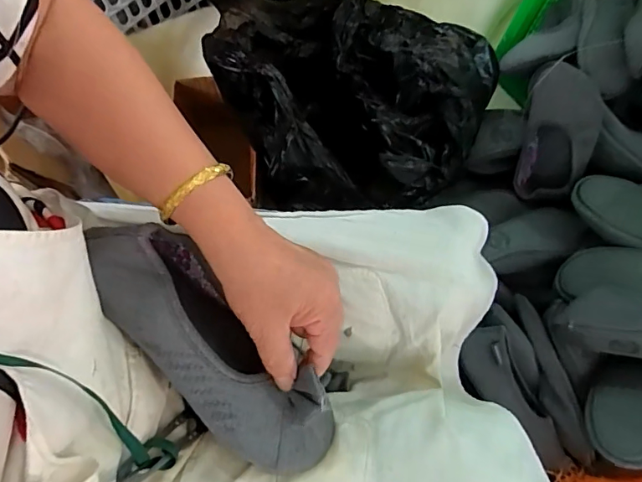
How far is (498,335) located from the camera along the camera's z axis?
0.649 m

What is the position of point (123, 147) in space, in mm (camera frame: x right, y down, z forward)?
(-129, -61, 312)

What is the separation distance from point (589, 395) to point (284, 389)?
0.514 m

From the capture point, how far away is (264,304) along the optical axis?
0.316 meters

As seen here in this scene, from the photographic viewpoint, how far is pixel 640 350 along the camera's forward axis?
601mm

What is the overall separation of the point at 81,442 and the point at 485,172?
0.720 meters

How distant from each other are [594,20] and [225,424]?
777 millimetres

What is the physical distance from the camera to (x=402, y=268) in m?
0.410

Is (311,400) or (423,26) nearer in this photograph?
(311,400)

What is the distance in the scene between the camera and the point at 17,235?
223 mm

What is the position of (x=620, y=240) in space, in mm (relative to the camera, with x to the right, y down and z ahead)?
(422, -1, 664)

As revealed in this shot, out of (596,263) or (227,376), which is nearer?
(227,376)

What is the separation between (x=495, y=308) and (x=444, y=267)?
33.8 cm

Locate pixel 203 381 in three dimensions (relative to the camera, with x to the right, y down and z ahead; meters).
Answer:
(-0.084, 0.101, 0.340)

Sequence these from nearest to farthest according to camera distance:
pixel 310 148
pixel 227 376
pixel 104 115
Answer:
pixel 104 115
pixel 227 376
pixel 310 148

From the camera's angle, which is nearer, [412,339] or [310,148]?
[412,339]

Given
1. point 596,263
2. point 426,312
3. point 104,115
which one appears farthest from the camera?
point 596,263

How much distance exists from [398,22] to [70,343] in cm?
76.2

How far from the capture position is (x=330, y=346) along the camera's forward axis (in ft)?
1.122

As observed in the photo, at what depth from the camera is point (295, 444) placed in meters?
0.352

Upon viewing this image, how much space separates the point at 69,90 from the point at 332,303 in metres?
0.215

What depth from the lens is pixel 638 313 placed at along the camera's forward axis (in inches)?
23.22

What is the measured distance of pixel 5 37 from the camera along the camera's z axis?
26.4 centimetres
